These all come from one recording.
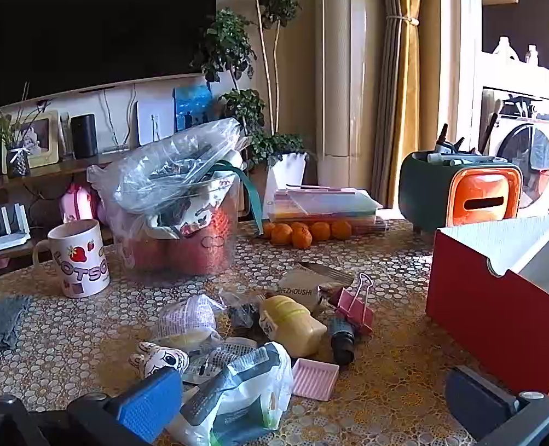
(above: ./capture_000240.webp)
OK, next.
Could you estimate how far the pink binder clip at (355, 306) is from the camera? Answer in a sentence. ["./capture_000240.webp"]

The pink binder clip at (355, 306) has a depth from the camera of 17.1 inches.

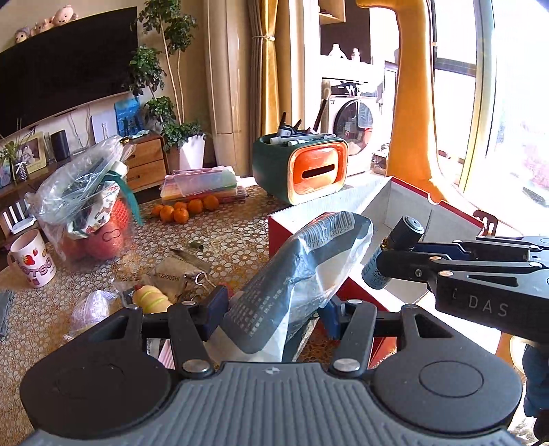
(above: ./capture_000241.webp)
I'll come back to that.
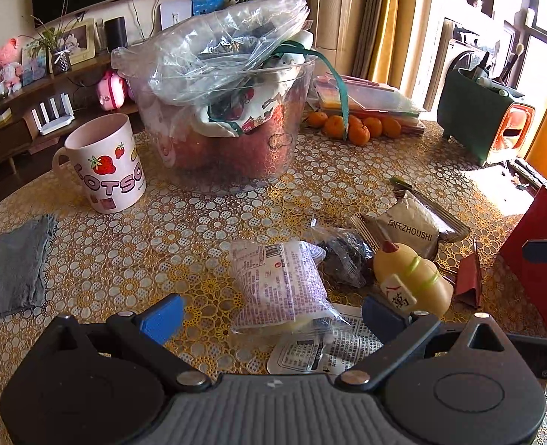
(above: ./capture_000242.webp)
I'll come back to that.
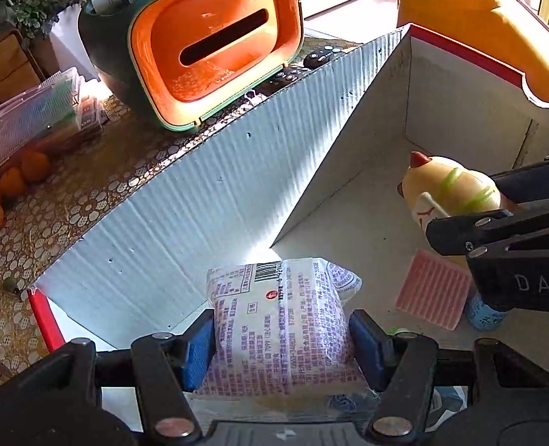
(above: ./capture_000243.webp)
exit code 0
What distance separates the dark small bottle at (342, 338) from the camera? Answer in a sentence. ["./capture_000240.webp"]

The distance from the camera to the dark small bottle at (342, 338) is 15.8 inches.

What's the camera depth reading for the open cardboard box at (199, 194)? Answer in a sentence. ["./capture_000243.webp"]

From the lens, the open cardboard box at (199, 194) is about 7.4 inches away.

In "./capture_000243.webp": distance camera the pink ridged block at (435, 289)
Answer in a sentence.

The pink ridged block at (435, 289) has a depth from the camera of 8.6 inches.

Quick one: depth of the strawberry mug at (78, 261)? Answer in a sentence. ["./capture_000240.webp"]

The camera is separated from the strawberry mug at (78, 261) by 21.0 inches.

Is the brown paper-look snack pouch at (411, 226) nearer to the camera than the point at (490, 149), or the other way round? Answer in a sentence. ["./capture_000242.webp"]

Between the point at (490, 149) and the brown paper-look snack pouch at (411, 226), the one more in the foreground is the brown paper-look snack pouch at (411, 226).

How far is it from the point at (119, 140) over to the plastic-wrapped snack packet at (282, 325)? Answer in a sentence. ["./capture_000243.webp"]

The straight-line distance between the point at (119, 140) and the plastic-wrapped snack packet at (282, 325) is 13.0 inches.

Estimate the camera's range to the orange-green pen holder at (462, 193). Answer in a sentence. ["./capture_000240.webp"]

From the lens, the orange-green pen holder at (462, 193) is about 24.1 inches away.

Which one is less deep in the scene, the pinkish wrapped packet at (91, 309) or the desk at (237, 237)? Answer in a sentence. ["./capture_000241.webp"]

Between the pinkish wrapped packet at (91, 309) and the desk at (237, 237), the one closer to the camera is the pinkish wrapped packet.

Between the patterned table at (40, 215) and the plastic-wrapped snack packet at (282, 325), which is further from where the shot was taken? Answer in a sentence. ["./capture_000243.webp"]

Depth comparison of the plastic-wrapped snack packet at (282, 325) and the patterned table at (40, 215): the farther is the patterned table.

